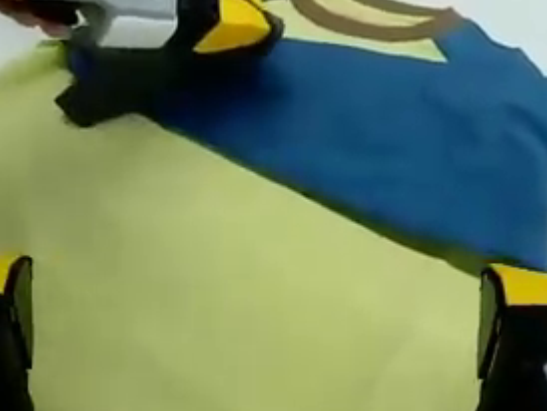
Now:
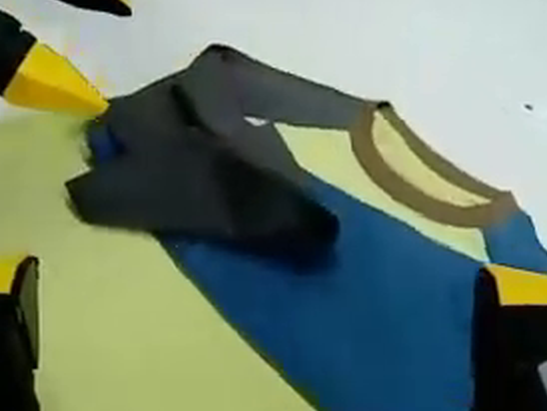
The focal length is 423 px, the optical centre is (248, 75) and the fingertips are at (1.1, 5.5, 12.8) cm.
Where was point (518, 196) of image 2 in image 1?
[458, 10]
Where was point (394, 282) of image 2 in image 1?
[361, 90]
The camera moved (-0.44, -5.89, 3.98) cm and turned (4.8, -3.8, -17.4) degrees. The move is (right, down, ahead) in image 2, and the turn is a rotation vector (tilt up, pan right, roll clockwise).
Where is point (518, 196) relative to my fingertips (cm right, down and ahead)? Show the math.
In image 1: (458, 10)
Lens distortion: too large to triangulate
Estimated depth: about 26.0 cm
Right of the camera: about 20.2 cm
Down from the camera: about 9.1 cm
From the fingertips = (right, down, depth) - fingertips = (20.2, 9.1, 26.0) - (1.1, 5.5, 12.8) = (19.1, 3.6, 13.2) cm
Between the fingers? no
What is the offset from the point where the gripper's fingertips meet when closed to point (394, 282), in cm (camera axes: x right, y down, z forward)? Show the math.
In image 1: (361, 90)
Lens distortion: too large to triangulate
Estimated depth: about 19.3 cm
Right of the camera: about 7.6 cm
Down from the camera: about 10.8 cm
From the fingertips = (right, down, depth) - fingertips = (7.6, 10.8, 19.3) - (1.1, 5.5, 12.8) = (6.5, 5.3, 6.5) cm
Between the fingers? no
